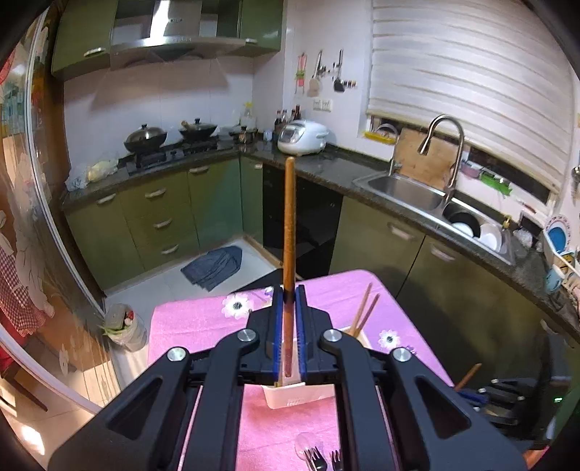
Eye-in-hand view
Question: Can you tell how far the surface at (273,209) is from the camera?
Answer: Somewhere near 4.6 feet.

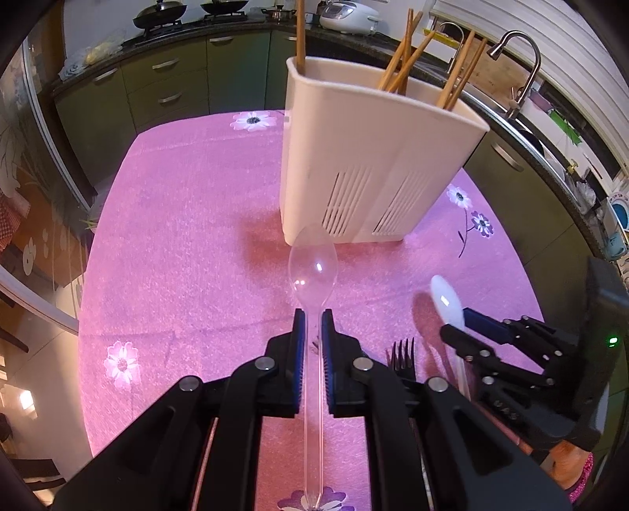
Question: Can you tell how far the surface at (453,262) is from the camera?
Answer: Somewhere near 0.8 feet.

